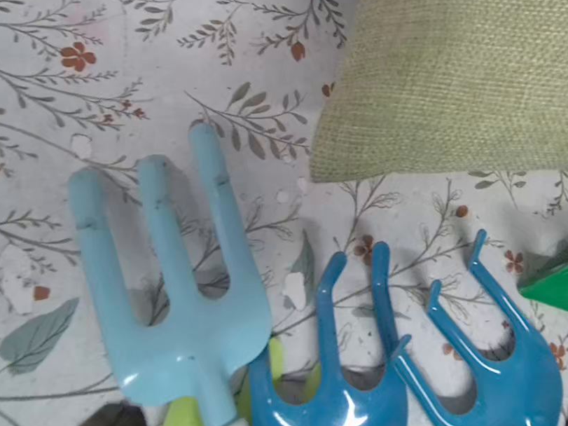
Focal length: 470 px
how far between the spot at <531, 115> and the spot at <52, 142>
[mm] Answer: 201 millimeters
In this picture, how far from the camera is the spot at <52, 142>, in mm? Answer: 228 millimeters
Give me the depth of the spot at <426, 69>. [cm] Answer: 14.7 centimeters
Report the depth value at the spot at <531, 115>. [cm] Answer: 14.4 centimeters
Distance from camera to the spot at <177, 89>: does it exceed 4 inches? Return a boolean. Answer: true
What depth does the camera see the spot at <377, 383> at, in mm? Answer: 222 millimeters
